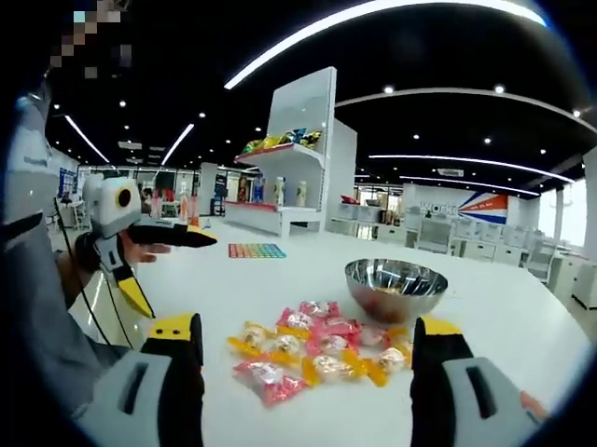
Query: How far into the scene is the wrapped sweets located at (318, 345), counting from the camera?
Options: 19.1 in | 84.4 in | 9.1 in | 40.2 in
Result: 9.1 in
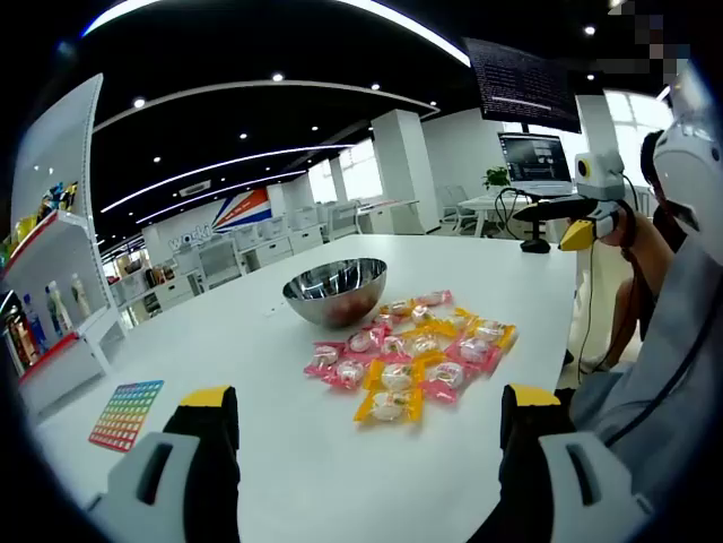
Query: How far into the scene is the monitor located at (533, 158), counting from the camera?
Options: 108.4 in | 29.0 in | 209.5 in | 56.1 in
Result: 29.0 in
